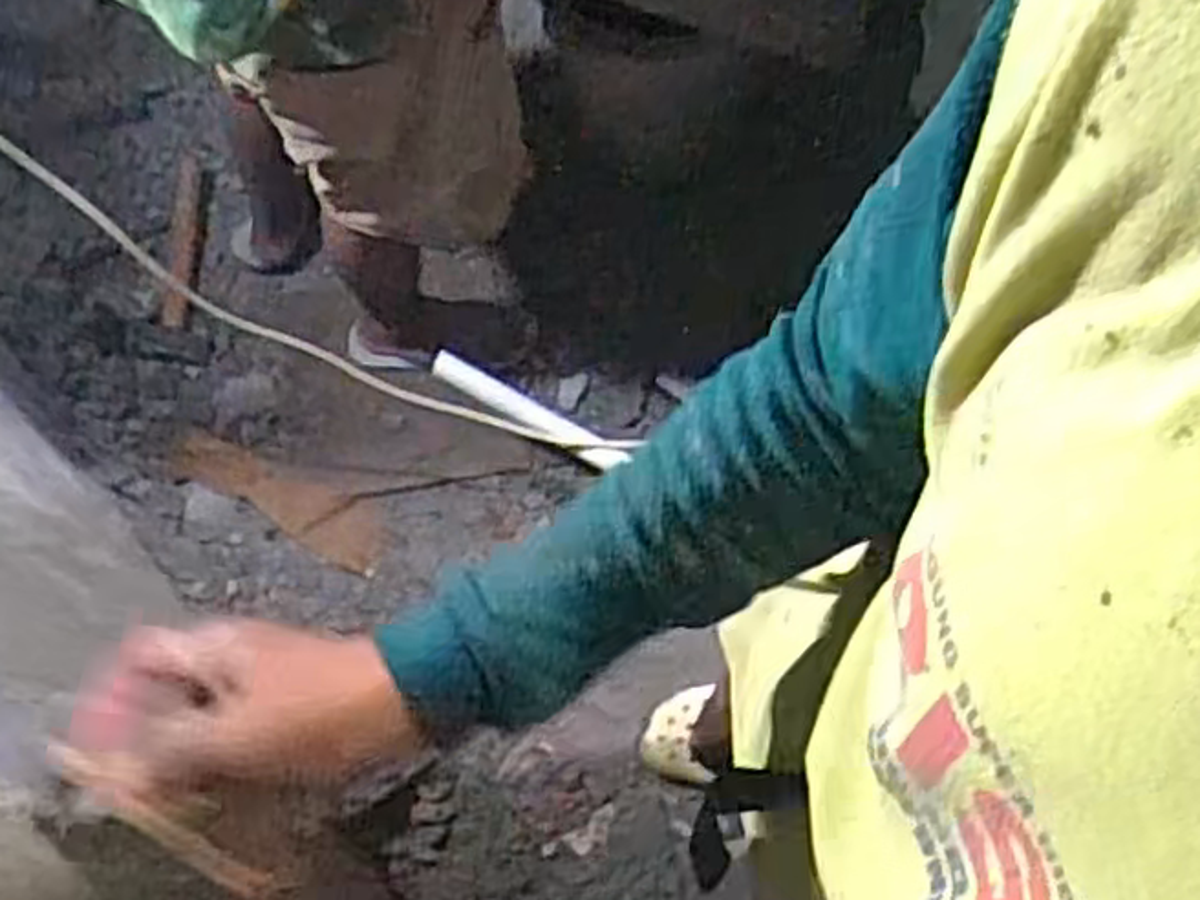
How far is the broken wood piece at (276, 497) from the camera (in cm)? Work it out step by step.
Edge pixels: (176, 450), (381, 551)
Physical span ≈ 31.2 cm
Span in the image = √((381 - 176)² + (551 - 450)²) = 229 px
Focal length ≈ 1240 px
Distance from the camera = focal length · physical span / span in the image = 1240 · 31.2 / 229 = 168.9 cm
